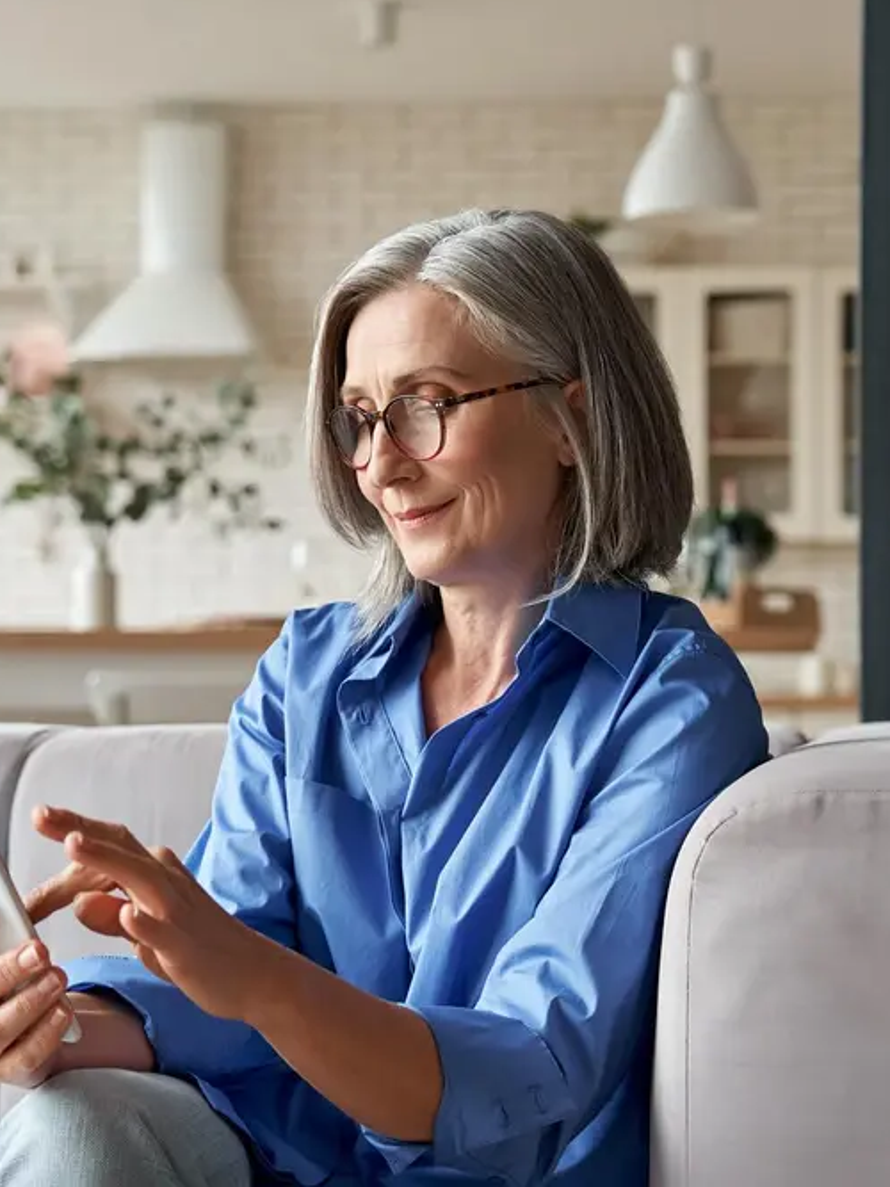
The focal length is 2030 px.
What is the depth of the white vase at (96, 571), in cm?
521.1
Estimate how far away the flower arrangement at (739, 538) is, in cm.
566.8
